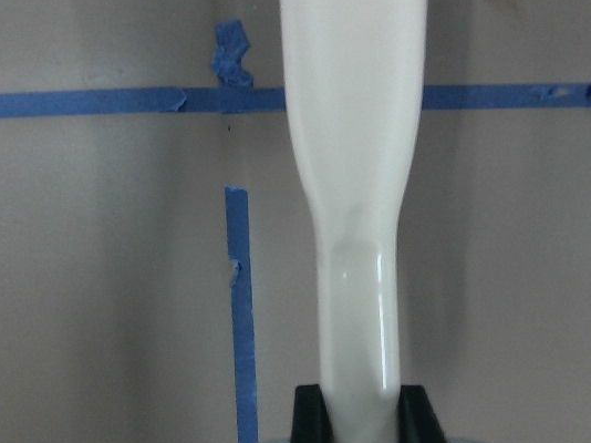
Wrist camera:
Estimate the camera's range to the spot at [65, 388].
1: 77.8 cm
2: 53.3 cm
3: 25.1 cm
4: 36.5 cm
3
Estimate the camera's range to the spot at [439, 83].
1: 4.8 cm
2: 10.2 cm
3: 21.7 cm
3
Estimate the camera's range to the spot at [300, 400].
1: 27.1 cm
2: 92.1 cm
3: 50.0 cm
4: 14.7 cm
4
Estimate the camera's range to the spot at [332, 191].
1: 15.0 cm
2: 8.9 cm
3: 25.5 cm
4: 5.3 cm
1
